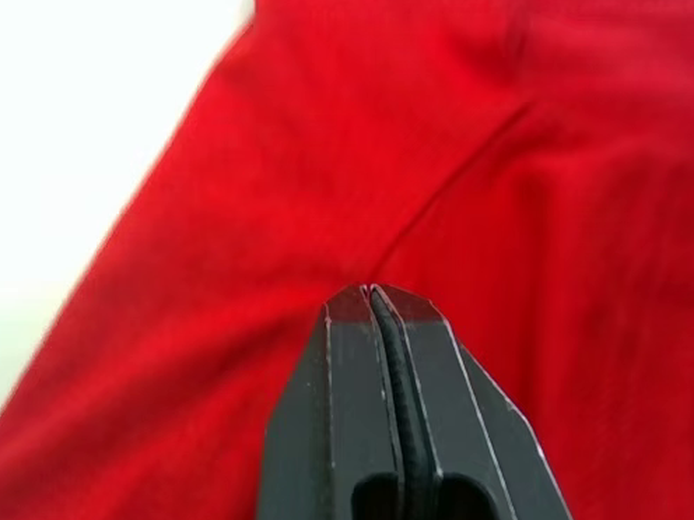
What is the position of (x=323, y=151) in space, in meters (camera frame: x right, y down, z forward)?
(-0.005, -0.024, 0.124)

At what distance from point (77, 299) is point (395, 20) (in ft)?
0.352

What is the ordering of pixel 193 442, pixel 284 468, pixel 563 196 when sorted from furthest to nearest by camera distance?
pixel 563 196 > pixel 193 442 > pixel 284 468

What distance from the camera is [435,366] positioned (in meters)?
0.068

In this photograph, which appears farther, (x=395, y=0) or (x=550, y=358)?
(x=395, y=0)

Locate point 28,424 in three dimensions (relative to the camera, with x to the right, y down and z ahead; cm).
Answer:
(-5.3, 2.7, 8.7)

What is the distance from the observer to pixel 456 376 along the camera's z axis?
0.068 meters

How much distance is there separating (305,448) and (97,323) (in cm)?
5.6

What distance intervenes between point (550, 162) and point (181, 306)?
87mm

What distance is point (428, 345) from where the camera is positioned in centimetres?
7.1

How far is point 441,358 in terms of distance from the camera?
2.73 inches

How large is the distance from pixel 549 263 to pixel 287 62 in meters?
0.077

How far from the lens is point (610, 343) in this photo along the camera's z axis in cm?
10.3

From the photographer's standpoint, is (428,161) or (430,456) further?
(428,161)

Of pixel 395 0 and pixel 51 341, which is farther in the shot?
pixel 395 0

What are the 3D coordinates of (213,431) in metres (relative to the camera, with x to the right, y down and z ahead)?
(-0.022, 0.028, 0.088)

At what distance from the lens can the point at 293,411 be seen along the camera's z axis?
6.5 centimetres

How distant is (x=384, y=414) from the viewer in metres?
0.062

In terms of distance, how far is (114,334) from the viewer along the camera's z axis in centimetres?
9.7

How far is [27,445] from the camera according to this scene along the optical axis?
8.4 centimetres

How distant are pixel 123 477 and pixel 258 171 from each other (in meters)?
0.066

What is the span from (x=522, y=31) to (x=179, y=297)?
123mm

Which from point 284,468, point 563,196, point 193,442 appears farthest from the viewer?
point 563,196
